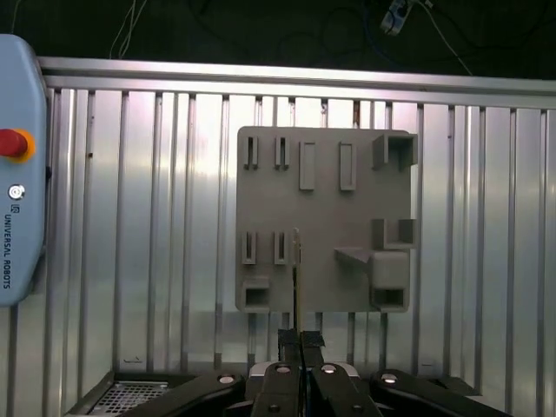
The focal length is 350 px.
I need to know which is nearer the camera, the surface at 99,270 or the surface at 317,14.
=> The surface at 99,270
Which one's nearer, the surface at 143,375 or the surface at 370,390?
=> The surface at 370,390
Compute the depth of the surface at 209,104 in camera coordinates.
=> 413mm
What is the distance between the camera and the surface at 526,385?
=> 418mm
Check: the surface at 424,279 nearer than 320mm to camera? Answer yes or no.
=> No
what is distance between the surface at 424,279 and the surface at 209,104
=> 335mm
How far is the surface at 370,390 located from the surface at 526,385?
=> 436mm
